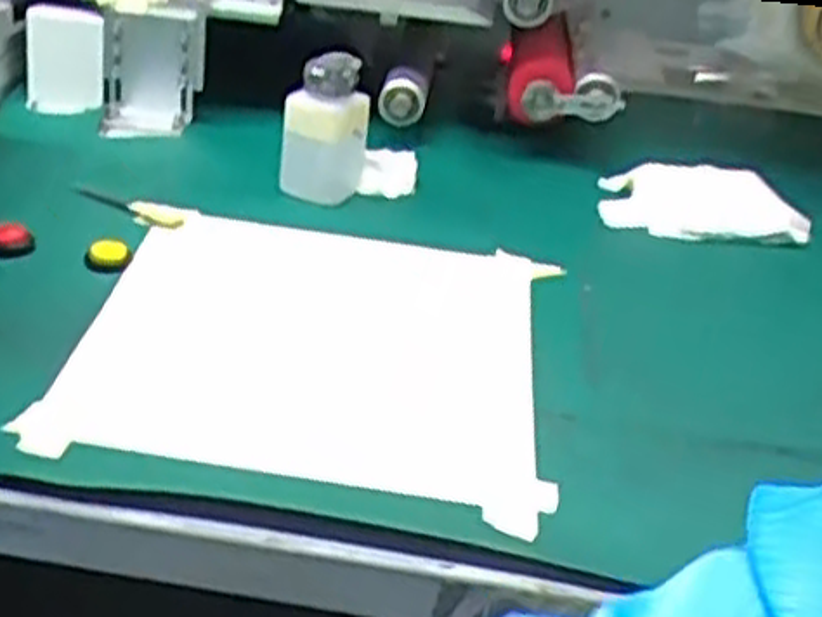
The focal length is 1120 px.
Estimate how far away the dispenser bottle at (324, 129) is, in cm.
97.6
